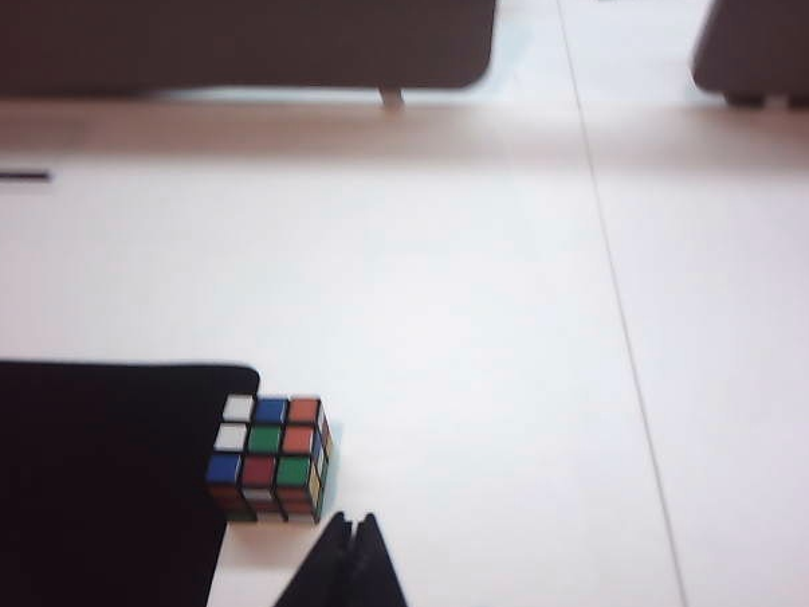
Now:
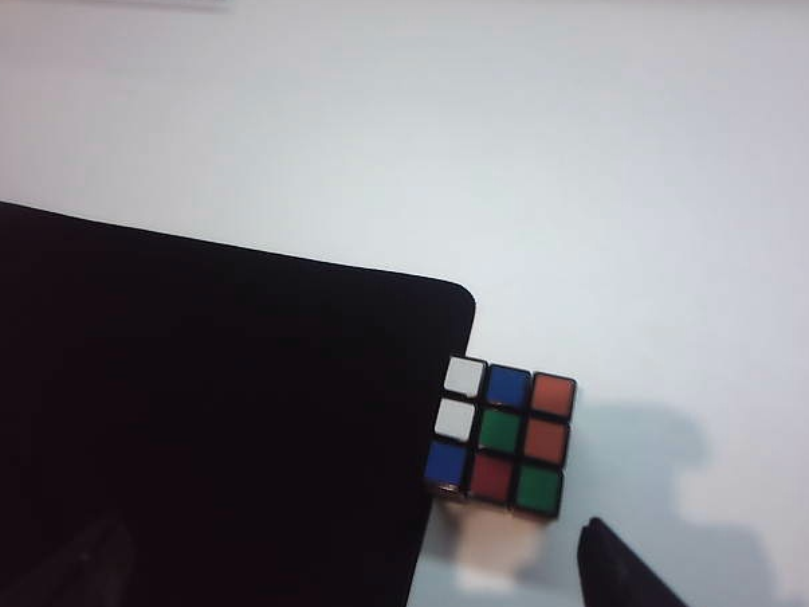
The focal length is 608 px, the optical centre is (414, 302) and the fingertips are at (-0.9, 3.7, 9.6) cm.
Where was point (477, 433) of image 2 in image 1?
[247, 444]
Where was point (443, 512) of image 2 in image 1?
[235, 535]
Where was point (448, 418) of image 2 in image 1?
[225, 436]
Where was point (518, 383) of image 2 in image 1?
[279, 407]
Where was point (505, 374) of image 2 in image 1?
[270, 403]
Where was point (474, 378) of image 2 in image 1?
[246, 406]
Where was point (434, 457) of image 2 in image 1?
[213, 466]
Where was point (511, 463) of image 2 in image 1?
[273, 460]
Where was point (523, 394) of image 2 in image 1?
[283, 412]
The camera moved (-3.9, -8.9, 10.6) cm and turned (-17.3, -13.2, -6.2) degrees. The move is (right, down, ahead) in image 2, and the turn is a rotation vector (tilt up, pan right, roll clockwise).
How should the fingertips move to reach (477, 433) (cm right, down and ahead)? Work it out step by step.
In image 1: (247, 444)
Lens distortion: small
With the camera's turn undone = (247, 444) rotated by (17.3, 13.2, 6.2) degrees = (390, 245)
Parallax in y = 245 − 433 = -188 px
Pixels from centre = 245 − 302 = -57 px
Depth = (focal length × move down − pixels from centre × move ahead) ÷ parallax = (608 × (-8.9) − (-57) × 10.6) ÷ (-188) = (-5411.2 − (-604.2)) ÷ (-188) = -4807 ÷ (-188) = 25.6 cm
Right of the camera = (x − centre x) × depth ÷ focal length = (477 − 414) × 25.6 ÷ 608 = 2.7 cm
Down from the camera = (y − centre y) × depth ÷ focal length = (433 − 302) × 25.6 ÷ 608 = 5.5 cm
From the fingertips = (right, down, depth) − fingertips = (2.7, 5.5, 25.6) − (-0.9, 3.7, 9.6) = (3.6, 1.8, 16.0) cm
Is that point where the fingertips would close? no
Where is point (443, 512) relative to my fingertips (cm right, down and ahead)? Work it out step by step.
In image 1: (235, 535)
Lens distortion: small
With the camera's turn undone = (235, 535) rotated by (17.3, 13.2, 6.2) degrees = (375, 324)
Parallax in y = 324 − 512 = -188 px
Pixels from centre = 324 − 302 = 22 px
Depth = (focal length × move down − pixels from centre × move ahead) ÷ parallax = (608 × (-8.9) − 22 × 10.6) ÷ (-188) = (-5411.2 − 233.2) ÷ (-188) = -5644.4 ÷ (-188) = 30.0 cm
Right of the camera = (x − centre x) × depth ÷ focal length = (443 − 414) × 30.0 ÷ 608 = 1.4 cm
Down from the camera = (y − centre y) × depth ÷ focal length = (512 − 302) × 30.0 ÷ 608 = 10.4 cm
From the fingertips = (right, down, depth) − fingertips = (1.4, 10.4, 30.0) − (-0.9, 3.7, 9.6) = (2.3, 6.7, 20.4) cm
Is that point where the fingertips would close? no
